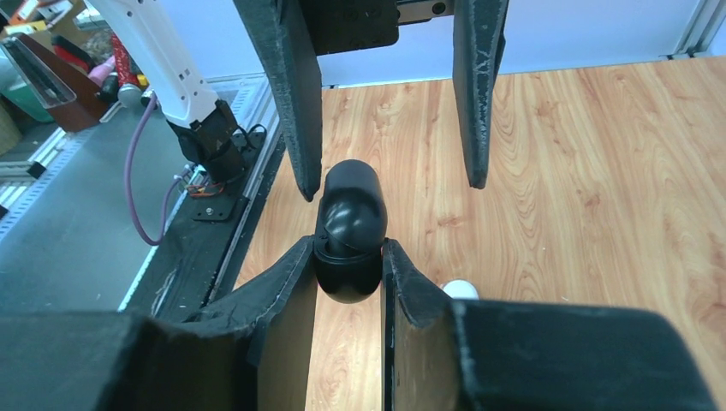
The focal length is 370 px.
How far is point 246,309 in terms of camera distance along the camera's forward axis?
0.077 metres

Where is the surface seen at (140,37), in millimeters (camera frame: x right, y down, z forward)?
(-247, -188, 412)

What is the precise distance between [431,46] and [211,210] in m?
0.506

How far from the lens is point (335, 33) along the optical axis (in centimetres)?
16.4

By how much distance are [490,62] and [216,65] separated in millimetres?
860

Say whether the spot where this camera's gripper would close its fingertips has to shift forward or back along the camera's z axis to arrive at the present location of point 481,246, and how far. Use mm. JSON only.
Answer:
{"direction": "forward", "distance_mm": 313}

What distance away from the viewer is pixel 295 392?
0.095m

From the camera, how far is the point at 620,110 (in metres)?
0.551

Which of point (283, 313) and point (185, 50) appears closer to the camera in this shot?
point (283, 313)

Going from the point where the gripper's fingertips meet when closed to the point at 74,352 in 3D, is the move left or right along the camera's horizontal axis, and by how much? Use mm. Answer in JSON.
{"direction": "left", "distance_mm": 19}

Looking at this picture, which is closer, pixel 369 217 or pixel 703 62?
pixel 369 217

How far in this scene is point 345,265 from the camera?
0.117 m

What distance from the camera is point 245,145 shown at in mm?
668

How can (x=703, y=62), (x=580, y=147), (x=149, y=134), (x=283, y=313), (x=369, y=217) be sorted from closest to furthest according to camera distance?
(x=283, y=313), (x=369, y=217), (x=580, y=147), (x=703, y=62), (x=149, y=134)

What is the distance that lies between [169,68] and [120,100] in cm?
51.0

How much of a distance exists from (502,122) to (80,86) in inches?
35.82

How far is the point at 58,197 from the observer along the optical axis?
2.329 feet

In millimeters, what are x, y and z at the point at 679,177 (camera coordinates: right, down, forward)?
(408, -33, 463)

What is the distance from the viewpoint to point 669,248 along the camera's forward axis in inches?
16.21

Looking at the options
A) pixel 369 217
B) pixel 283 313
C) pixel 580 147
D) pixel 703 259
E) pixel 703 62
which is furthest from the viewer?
pixel 703 62

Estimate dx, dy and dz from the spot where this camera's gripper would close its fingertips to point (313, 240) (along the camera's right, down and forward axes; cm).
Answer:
(-1.1, -0.4, -1.2)

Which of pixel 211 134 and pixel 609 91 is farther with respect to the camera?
pixel 609 91

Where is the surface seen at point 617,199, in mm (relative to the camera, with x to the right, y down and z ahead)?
(328, -4, 462)

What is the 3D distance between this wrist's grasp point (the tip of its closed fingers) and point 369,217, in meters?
0.034

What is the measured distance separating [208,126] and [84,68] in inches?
26.27

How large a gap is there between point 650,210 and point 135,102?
3.253ft

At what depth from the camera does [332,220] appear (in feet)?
0.393
